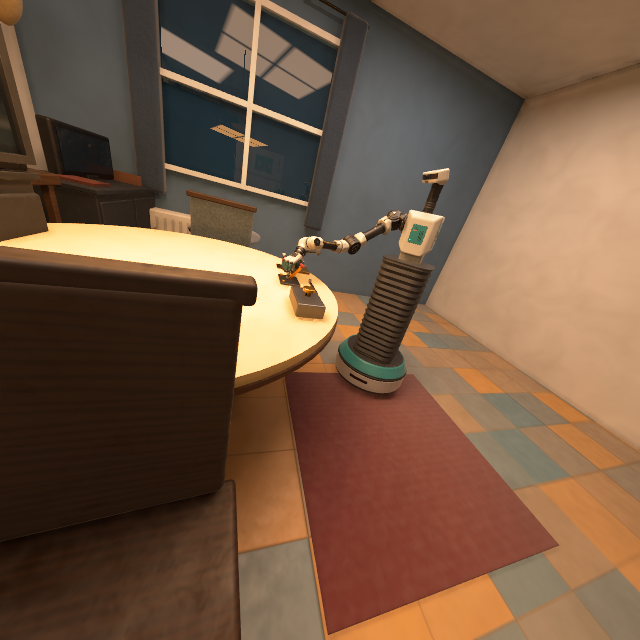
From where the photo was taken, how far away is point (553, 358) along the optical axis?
249.2 cm

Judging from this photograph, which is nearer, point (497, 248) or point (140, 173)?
point (140, 173)

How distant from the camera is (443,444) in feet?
4.819

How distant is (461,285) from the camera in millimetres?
3624

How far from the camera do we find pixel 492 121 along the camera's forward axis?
3037 millimetres

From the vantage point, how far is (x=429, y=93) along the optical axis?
2.716 m

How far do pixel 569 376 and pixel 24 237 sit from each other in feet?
13.641

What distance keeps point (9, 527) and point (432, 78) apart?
430.7cm

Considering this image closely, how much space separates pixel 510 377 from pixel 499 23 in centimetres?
342.3

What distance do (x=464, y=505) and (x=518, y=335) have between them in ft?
8.219

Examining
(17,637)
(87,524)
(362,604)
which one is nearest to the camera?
(17,637)

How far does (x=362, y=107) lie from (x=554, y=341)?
3.378 m

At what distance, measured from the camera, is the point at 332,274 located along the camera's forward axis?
354.1cm

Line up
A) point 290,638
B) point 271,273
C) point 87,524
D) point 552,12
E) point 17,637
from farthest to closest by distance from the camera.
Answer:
point 552,12
point 271,273
point 290,638
point 87,524
point 17,637

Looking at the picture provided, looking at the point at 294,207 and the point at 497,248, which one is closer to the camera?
the point at 294,207

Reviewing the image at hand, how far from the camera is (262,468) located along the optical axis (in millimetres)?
1088

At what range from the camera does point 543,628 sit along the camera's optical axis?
839mm

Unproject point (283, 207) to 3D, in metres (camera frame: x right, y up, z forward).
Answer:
(-0.466, 1.435, 2.923)

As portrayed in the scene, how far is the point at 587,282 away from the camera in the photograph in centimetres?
230.0

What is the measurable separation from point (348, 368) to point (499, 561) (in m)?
1.130

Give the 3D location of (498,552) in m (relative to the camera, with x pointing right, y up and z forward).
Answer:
(0.788, -1.026, 1.011)

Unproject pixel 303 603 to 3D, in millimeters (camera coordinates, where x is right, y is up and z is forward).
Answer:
(-54, -932, 754)

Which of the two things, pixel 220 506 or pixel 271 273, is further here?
pixel 271 273
